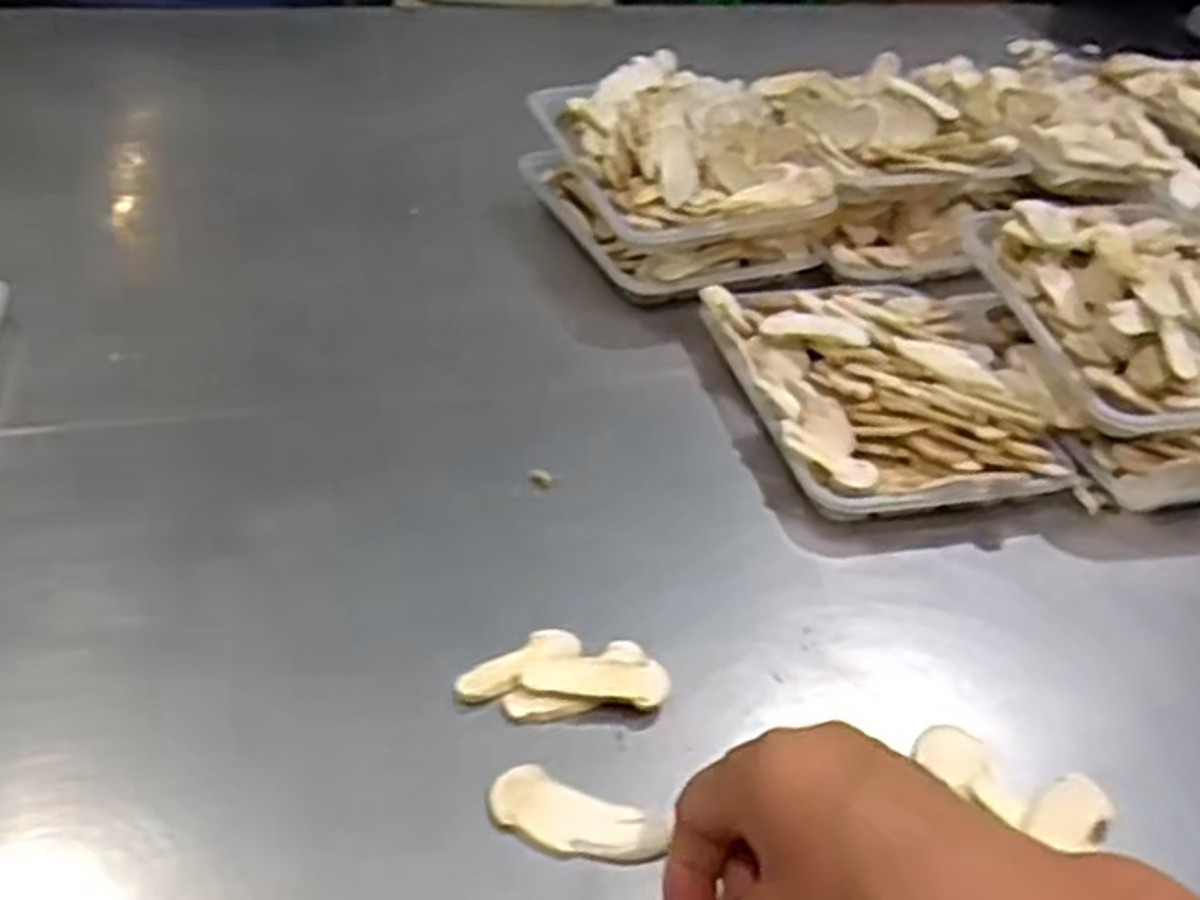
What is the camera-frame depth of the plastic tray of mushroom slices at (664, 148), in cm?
67.6
